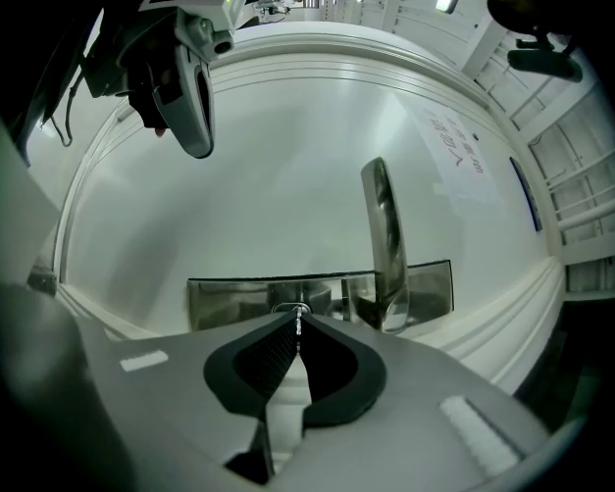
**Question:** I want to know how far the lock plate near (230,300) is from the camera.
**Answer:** About 146 mm.

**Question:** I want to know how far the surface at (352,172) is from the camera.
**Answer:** About 179 mm.

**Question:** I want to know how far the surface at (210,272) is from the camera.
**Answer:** About 157 mm.

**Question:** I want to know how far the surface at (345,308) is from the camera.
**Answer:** About 141 mm.

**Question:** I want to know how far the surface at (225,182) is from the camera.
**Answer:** About 177 mm.

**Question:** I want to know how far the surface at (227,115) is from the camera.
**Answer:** About 204 mm.

